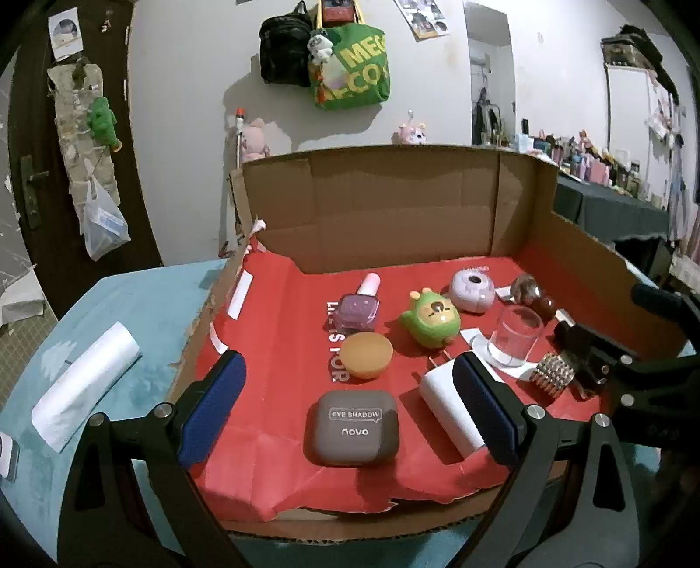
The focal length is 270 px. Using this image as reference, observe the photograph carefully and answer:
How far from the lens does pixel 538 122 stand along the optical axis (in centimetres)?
105.3

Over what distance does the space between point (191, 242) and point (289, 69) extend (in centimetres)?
99.7

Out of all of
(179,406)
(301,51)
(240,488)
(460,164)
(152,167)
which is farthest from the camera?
(152,167)

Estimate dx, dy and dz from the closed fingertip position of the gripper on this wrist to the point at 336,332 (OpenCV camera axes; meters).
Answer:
(-0.009, 0.011, 0.094)

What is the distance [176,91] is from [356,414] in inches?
57.20

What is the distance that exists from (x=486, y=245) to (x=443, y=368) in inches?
8.53

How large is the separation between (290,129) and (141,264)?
100.3 centimetres

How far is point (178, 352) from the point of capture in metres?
0.208

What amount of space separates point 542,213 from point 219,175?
1275mm

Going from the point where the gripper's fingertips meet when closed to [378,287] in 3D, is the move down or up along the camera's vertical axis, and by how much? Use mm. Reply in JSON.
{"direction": "up", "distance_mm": 26}

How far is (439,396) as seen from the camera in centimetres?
13.7

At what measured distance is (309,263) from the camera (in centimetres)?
29.9

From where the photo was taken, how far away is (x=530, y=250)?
11.78 inches

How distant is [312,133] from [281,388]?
3.803ft

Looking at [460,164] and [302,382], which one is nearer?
[302,382]

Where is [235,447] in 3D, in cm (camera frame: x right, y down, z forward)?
(-6.2, 9.3, 11.8)

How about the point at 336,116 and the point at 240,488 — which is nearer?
the point at 240,488

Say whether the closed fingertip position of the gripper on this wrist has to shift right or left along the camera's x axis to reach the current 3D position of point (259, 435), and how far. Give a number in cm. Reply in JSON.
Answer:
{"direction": "left", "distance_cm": 5.1}

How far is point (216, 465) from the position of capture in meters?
0.104

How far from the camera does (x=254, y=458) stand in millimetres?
119

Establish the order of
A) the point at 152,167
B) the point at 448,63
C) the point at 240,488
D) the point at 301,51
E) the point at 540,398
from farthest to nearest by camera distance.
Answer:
the point at 152,167, the point at 448,63, the point at 301,51, the point at 540,398, the point at 240,488

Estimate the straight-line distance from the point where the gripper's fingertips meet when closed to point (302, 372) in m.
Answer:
0.073

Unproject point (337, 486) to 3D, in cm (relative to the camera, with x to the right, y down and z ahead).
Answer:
(-0.5, 11.3, 11.4)

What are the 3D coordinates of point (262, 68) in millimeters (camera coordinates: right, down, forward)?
(-347, -858, 812)

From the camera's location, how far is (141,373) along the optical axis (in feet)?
0.596

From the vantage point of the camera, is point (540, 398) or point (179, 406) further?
point (540, 398)

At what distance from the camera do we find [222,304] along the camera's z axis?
174 mm
